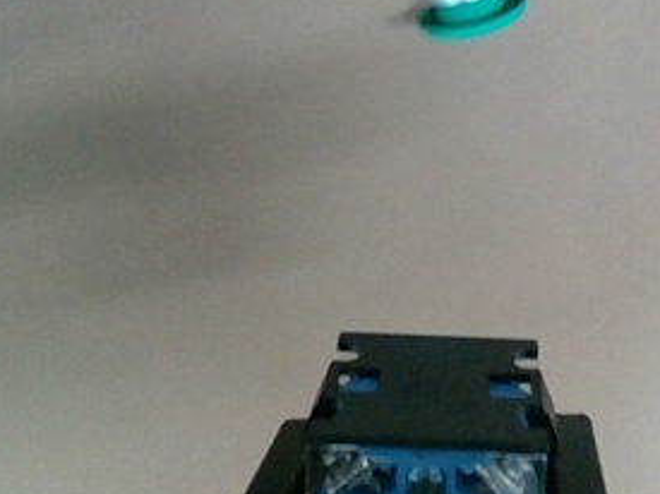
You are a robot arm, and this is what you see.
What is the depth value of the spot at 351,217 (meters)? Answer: 0.374 meters or so.
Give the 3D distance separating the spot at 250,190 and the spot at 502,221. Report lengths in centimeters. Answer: 10.0 centimeters or so.
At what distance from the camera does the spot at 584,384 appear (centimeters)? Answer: Looks like 42.5 centimeters.
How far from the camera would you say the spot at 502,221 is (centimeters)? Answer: The spot at 502,221 sits about 37.4 centimeters away.
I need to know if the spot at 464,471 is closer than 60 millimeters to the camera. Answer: No
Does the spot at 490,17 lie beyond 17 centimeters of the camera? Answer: Yes
